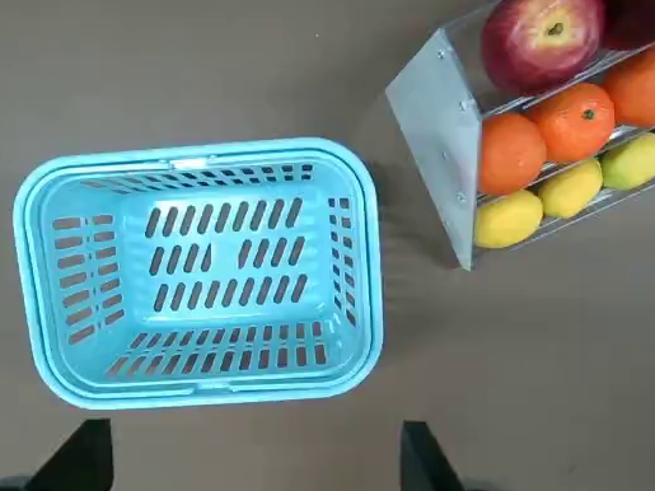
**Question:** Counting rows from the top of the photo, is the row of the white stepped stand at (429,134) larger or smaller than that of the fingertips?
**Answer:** The row number is smaller for the white stepped stand at (429,134).

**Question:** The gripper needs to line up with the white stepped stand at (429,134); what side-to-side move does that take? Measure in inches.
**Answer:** To line the gripper up with the white stepped stand at (429,134), it needs to move 5.8 inches to the right.

